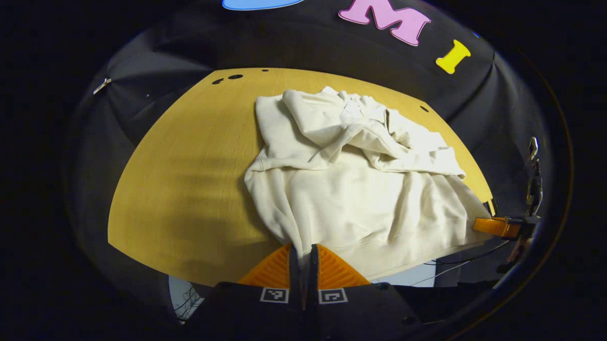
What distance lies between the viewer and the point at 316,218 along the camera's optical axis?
187 mm

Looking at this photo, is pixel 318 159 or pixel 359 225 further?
pixel 318 159

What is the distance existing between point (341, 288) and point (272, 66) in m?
0.745

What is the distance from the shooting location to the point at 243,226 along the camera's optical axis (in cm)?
17.9

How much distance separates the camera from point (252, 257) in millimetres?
154

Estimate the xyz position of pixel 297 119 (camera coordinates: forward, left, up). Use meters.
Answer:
(0.273, 0.010, 0.102)

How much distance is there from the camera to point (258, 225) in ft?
0.599

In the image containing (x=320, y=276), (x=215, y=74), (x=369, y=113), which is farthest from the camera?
(x=215, y=74)

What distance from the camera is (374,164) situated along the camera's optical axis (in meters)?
0.256

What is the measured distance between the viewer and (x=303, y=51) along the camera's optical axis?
1.498 feet

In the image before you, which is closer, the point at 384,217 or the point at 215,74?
the point at 384,217

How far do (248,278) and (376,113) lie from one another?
18.65 inches

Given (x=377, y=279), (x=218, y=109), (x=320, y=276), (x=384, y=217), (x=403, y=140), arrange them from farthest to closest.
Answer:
(x=218, y=109), (x=403, y=140), (x=384, y=217), (x=377, y=279), (x=320, y=276)

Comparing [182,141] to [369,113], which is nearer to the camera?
[182,141]

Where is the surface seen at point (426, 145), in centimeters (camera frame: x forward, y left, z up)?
(32.6, -31.6, 7.6)

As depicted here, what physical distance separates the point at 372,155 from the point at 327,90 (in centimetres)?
30.7

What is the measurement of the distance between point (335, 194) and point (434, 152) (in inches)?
11.40

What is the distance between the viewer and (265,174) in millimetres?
219

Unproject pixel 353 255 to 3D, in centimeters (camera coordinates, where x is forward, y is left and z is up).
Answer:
(16.2, -5.9, -11.4)

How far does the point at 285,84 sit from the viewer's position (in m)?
0.451

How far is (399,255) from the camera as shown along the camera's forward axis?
15.6 centimetres

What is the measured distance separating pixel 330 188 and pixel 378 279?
154 mm

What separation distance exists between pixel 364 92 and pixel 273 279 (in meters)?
0.650
